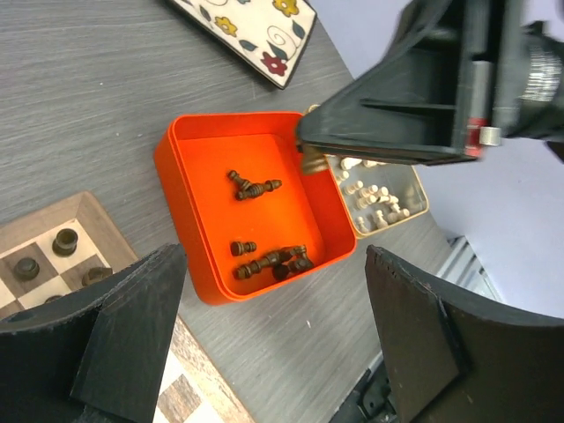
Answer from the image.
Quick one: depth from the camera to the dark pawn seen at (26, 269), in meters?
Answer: 0.238 meters
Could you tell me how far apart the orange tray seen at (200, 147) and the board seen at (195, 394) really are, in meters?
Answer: 0.250 meters
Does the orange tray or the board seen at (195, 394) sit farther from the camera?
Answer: the orange tray
